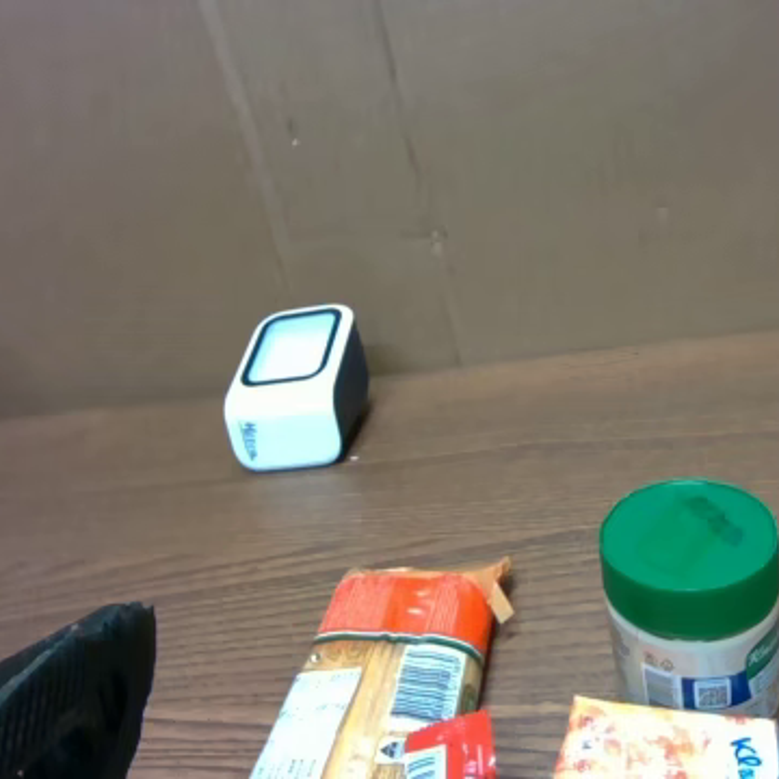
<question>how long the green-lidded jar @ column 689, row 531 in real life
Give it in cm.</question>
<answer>8.4</answer>
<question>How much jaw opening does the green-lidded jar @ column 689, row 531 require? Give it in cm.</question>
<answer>5.9</answer>
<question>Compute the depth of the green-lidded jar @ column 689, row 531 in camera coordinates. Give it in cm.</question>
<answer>26.2</answer>
